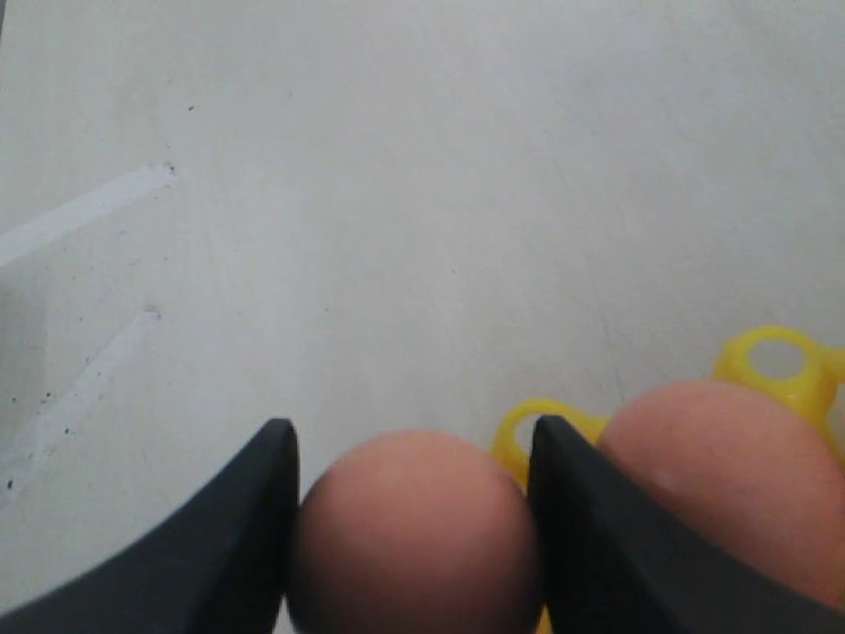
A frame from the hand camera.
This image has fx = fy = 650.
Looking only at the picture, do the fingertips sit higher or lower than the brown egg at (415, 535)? higher
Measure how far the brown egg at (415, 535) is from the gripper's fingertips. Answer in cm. 2.9 centimetres
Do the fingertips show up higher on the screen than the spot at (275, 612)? yes
